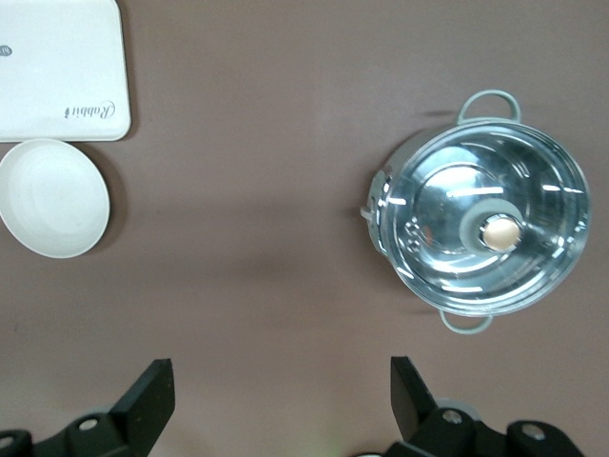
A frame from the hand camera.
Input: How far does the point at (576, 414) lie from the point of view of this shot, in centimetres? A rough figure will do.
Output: 62 centimetres.
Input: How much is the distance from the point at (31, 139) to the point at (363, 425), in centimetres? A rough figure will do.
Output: 75 centimetres.
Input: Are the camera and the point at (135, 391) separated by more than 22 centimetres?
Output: Nope.
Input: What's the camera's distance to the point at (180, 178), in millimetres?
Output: 600 millimetres.
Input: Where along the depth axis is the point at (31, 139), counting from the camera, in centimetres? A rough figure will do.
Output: 60 centimetres.
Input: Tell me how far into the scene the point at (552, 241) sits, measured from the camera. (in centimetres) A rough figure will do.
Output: 46 centimetres.
